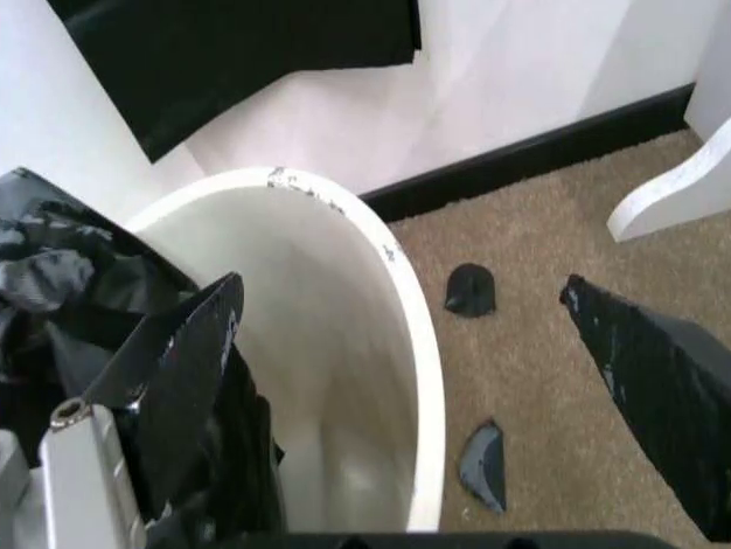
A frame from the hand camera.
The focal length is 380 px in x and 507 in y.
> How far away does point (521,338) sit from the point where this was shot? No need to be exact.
18 inches
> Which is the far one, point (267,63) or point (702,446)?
point (267,63)
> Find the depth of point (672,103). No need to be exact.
20 inches
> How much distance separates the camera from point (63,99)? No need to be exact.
16 inches
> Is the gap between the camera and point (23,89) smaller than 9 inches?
nope
